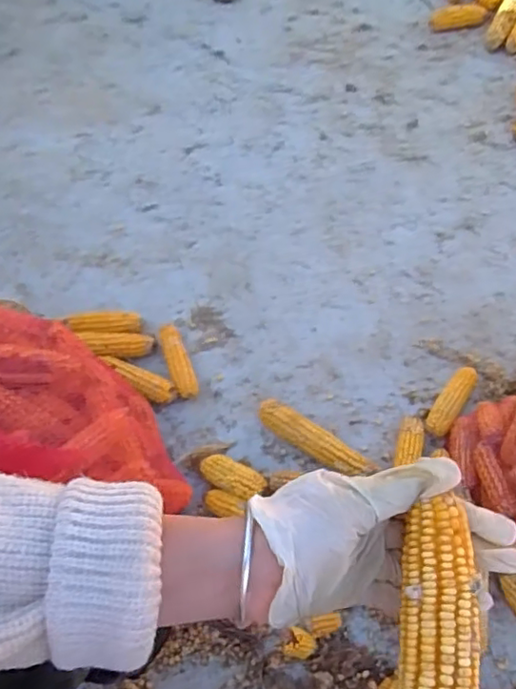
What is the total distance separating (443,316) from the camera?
3.783ft

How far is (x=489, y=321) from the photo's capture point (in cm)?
116.0

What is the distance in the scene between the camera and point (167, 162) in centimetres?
134.3

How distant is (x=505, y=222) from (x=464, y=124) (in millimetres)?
310

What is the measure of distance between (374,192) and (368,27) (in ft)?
1.877

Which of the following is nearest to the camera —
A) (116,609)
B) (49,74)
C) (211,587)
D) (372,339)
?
(116,609)

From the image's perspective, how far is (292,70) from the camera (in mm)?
1570

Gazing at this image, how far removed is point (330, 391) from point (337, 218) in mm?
408

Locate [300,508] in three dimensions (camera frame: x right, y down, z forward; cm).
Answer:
(2.2, 8.6, 30.9)

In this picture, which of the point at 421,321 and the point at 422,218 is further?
the point at 422,218

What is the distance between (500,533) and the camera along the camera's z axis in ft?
1.110

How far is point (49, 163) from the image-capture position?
1.301 m

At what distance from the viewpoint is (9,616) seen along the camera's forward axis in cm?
26.9

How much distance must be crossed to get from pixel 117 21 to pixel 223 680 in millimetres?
1457

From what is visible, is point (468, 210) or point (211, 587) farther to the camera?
point (468, 210)

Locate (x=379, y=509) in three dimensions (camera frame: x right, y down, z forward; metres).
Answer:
(0.065, 0.089, 0.317)

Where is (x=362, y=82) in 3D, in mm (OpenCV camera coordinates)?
(242, -574, 1560)

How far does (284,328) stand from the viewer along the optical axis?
3.664 ft

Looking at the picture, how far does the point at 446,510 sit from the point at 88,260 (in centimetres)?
97.1

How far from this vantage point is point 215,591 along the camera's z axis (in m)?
0.304

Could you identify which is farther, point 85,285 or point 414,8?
point 414,8

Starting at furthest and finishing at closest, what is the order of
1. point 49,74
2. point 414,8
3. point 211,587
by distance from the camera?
point 414,8
point 49,74
point 211,587

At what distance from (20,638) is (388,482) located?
0.199 metres
